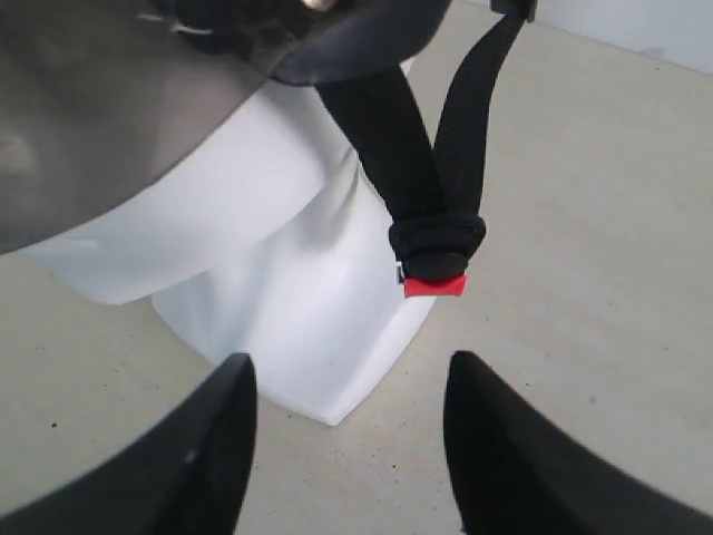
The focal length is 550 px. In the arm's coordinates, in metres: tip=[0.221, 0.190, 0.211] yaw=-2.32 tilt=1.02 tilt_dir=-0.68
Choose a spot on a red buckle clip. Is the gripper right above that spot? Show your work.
Red buckle clip: pixel (435, 285)
Spot straight below the gripper: below the image
Gap right in the image ≈ 0.025 m
Gap up in the image ≈ 0.061 m
Image right, in the arm's axes = (cos(yaw), sin(yaw)) = (cos(-2.32), sin(-2.32)) = (-0.681, -0.732)
Image up, in the arm's axes = (-sin(yaw), cos(yaw)) = (0.732, -0.681)
Move = gap right · image right + gap up · image up = 0.025 · (-0.681, -0.732) + 0.061 · (0.732, -0.681) = (0.028, -0.060) m
New position = tip + move = (0.221, 0.190) + (0.028, -0.060) = (0.249, 0.130) m
Length of the move = √(0.028² + (-0.060)²) = 0.066 m
Lined up (within 0.02 m)? 0.066 ≥ 0.02, so no
